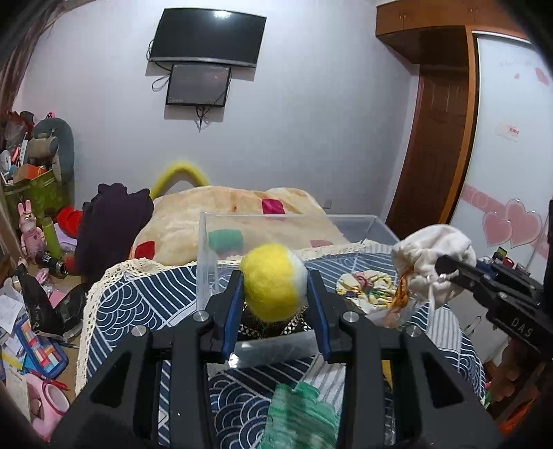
Q1. Let me check the distance from point x=260, y=207 to point x=269, y=129. (Unit: metres)
A1. The 3D distance between point x=260, y=207 and point x=269, y=129 comes to 0.93 meters.

Q2. If you measured from the camera, would point x=276, y=46 or point x=326, y=156 be closer?
A2. Of point x=326, y=156 and point x=276, y=46, the one nearer the lens is point x=276, y=46.

Q3. How far away from the viewer does point x=363, y=105 sit (metres)?
A3. In this image, the depth of point x=363, y=105 is roughly 1.59 meters.

Q4. Of point x=260, y=207 and point x=269, y=129, which has the smaller depth?
A4. Of point x=260, y=207 and point x=269, y=129, nearest the camera position is point x=260, y=207.

